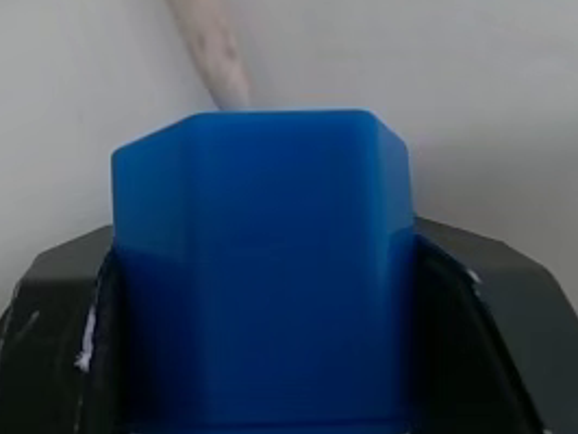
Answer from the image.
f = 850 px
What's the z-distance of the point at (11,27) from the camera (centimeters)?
10.5 centimeters
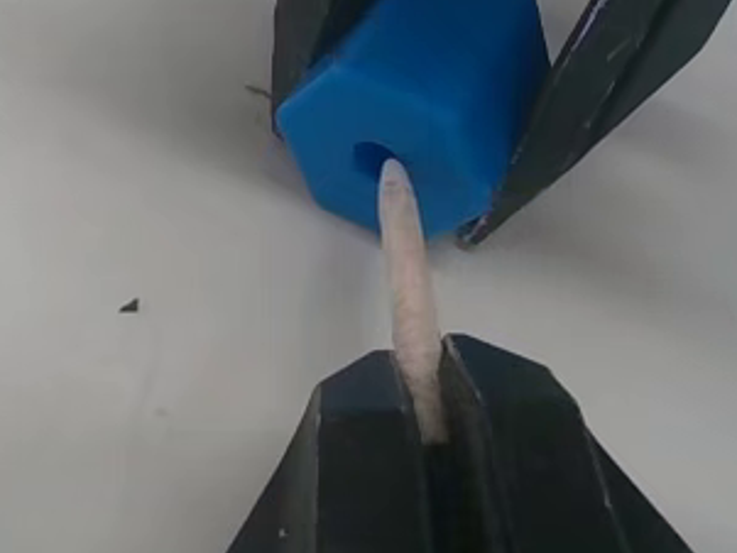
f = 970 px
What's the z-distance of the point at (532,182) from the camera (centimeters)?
13.3 centimeters
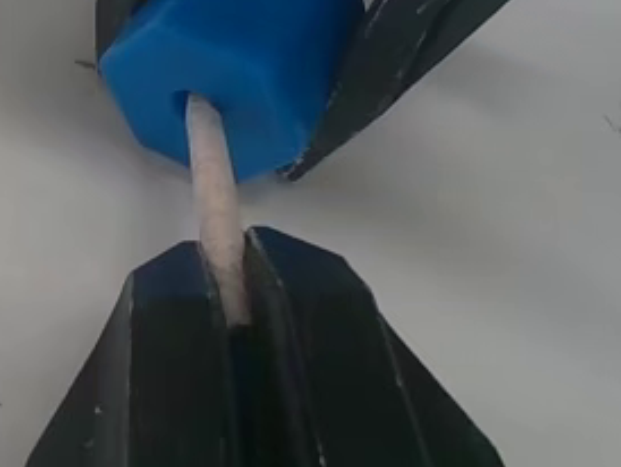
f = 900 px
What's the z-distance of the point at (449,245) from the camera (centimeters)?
15.3 centimeters
